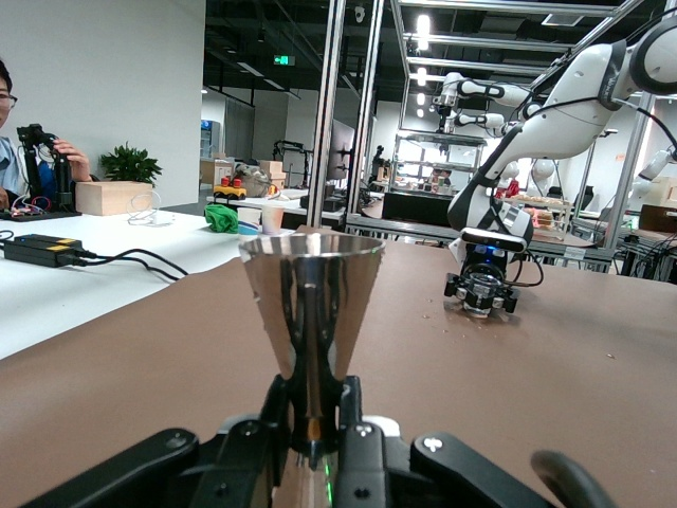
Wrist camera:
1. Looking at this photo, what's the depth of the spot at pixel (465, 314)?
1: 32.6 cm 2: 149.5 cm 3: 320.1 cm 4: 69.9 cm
4
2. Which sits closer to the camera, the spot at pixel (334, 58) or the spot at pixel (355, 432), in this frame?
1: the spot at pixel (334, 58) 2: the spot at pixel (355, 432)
2
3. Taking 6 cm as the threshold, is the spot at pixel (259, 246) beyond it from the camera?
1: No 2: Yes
2
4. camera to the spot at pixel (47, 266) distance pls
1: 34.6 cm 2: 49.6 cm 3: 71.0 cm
3
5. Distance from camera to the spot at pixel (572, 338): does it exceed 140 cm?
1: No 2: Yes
1
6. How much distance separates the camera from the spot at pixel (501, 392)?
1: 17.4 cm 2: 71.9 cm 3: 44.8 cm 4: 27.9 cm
3
